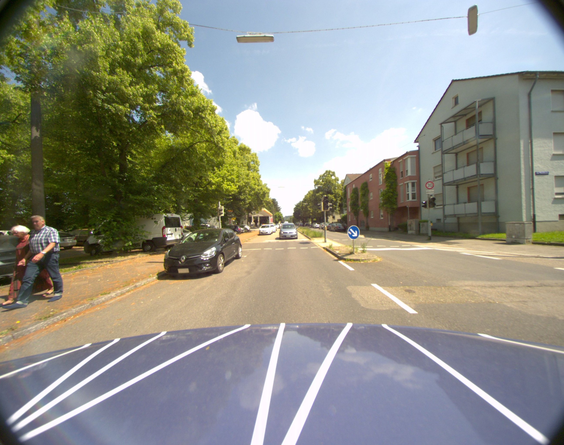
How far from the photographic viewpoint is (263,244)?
51.6 feet

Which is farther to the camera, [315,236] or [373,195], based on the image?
[373,195]

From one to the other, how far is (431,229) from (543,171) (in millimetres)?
8760

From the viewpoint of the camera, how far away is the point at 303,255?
10305 mm

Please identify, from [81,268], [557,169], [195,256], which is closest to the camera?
[195,256]

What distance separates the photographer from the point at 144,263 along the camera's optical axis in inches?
348

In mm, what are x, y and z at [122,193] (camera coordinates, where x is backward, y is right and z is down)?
(-9290, -7533, -1445)

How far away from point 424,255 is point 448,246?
14.7 feet

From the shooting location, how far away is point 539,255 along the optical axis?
28.2 feet

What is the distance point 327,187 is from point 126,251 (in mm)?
51214

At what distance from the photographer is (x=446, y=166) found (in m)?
18.2

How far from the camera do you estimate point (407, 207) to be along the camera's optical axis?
22997 millimetres

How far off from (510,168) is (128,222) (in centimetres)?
2323

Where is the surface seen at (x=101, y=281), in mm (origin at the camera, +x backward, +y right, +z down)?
(-5996, -5506, 1727)

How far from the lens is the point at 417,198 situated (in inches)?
856

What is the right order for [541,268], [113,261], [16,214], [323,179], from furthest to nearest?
[323,179] → [16,214] → [113,261] → [541,268]

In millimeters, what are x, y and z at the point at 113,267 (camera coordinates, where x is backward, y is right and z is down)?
(-7934, -6799, 1704)

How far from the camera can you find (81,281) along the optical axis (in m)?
6.04

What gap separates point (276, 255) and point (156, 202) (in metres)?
7.09

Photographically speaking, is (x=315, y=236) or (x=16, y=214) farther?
(x=16, y=214)

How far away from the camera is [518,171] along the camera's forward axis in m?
12.6

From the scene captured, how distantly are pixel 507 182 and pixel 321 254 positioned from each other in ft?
46.0

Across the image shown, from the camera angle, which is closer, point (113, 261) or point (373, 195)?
point (113, 261)
